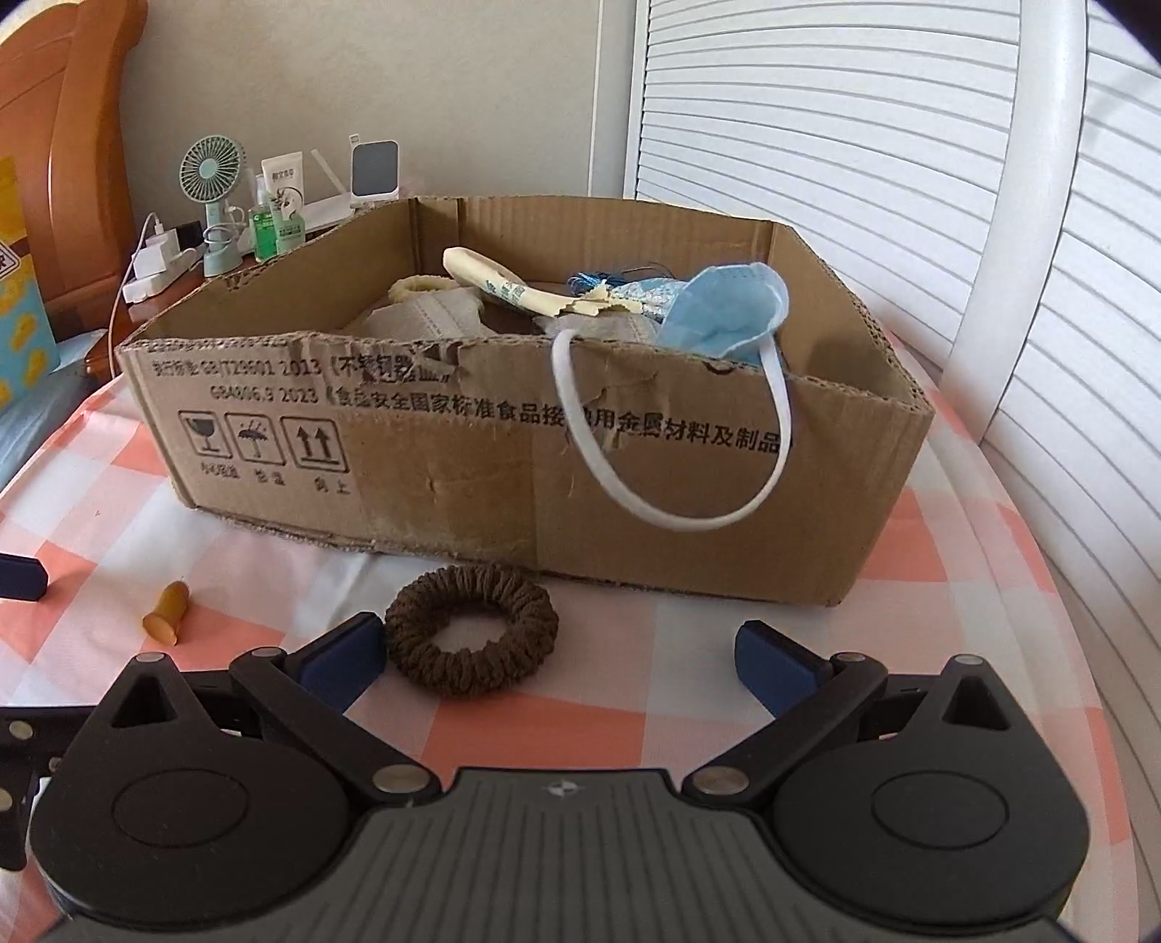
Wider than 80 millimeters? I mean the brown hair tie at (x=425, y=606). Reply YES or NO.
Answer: NO
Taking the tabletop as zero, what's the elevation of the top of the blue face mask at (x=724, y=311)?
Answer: 98 millimeters
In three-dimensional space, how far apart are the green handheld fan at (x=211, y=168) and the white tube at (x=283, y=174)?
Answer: 158 millimeters
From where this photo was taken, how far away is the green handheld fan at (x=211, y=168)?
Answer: 537 millimeters
